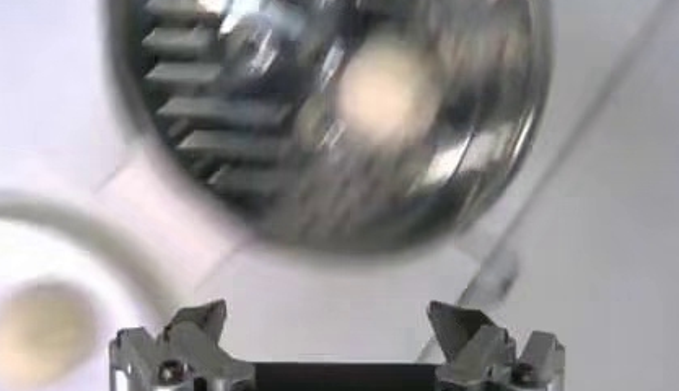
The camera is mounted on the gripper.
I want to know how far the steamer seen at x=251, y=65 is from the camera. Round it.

Around 15 inches

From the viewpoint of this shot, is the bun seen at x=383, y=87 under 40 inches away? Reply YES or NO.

YES

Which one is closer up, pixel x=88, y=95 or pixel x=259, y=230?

Pixel x=259, y=230

